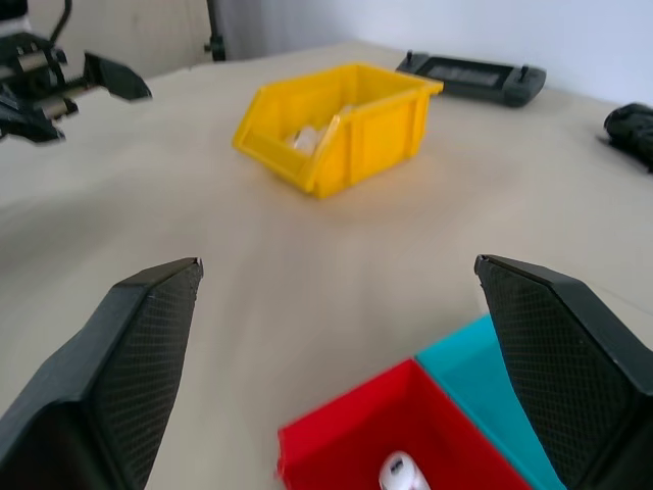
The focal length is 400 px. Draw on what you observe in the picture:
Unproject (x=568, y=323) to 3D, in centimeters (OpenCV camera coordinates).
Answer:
(4.1, 1.3, 6.6)

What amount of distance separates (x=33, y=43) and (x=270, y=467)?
31.1 cm

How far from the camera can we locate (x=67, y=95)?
0.967 ft

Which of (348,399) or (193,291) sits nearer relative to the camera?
(193,291)

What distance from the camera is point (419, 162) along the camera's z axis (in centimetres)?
43.2

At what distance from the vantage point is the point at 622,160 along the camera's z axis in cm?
42.4

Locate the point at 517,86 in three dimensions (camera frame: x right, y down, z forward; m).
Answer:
(0.274, -0.220, 0.555)

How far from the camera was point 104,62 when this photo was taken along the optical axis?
30.5cm

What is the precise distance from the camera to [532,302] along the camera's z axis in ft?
0.251

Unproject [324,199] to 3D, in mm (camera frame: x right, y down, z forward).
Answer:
(4, -41, 377)

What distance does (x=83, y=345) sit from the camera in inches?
2.39

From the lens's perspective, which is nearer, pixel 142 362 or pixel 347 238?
pixel 142 362

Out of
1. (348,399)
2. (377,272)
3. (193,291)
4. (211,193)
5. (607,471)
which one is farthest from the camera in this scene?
(211,193)

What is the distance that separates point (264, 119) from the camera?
406 millimetres

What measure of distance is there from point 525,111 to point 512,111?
0.018m

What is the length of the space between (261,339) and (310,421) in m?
0.081

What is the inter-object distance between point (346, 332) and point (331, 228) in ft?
0.381

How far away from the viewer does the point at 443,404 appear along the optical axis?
0.571 feet

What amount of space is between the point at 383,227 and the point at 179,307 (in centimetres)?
27.2

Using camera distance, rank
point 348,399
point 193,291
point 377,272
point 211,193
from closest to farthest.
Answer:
point 193,291 → point 348,399 → point 377,272 → point 211,193

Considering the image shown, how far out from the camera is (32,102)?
0.896ft

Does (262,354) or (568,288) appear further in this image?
(262,354)

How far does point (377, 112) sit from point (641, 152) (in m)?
0.298
